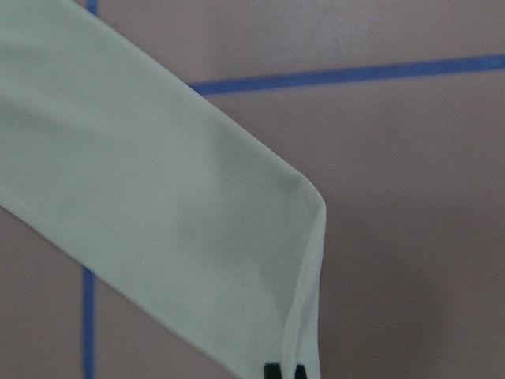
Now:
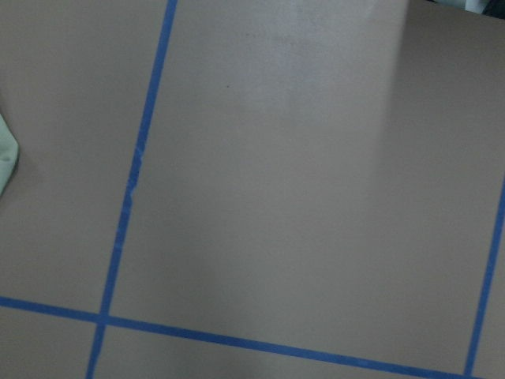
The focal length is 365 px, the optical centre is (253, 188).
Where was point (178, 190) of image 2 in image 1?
out of view
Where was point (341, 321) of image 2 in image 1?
[435, 13]
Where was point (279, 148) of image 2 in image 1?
out of view
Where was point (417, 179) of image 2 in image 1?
out of view
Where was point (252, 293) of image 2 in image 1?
[286, 11]
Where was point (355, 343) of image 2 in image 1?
[469, 38]
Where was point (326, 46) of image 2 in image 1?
out of view
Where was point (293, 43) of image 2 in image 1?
out of view
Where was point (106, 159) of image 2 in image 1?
out of view
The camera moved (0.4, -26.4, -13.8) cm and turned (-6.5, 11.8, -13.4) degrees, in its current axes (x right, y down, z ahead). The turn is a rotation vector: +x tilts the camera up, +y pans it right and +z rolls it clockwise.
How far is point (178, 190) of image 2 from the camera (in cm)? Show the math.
In image 1: out of view, so can't triangulate
Depth by eye ≈ 38.3 cm
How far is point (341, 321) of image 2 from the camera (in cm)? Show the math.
In image 1: (435, 13)
Lens distortion: small
Without the rotation = (435, 13) rotated by (6.5, -11.8, 13.4) degrees = (394, 16)
Shift in y = 16 - 321 = -305 px
Pixels from centre = 16 - 188 = -172 px
Depth = (focal length · move down - pixels from centre · move ahead) / shift = (365 · (-26.4) - (-172) · (-13.8)) / (-305) = (-9636 - 2373.6) / (-305) = -12009.6 / (-305) = 39.4 cm
